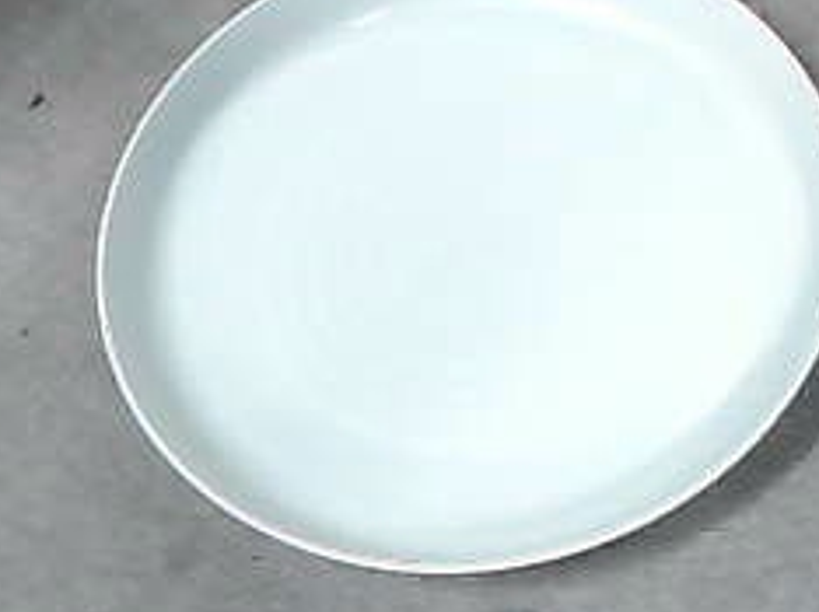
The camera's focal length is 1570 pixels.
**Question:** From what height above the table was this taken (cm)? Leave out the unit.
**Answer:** 34.8

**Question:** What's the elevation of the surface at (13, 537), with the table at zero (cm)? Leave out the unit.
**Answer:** 0.0

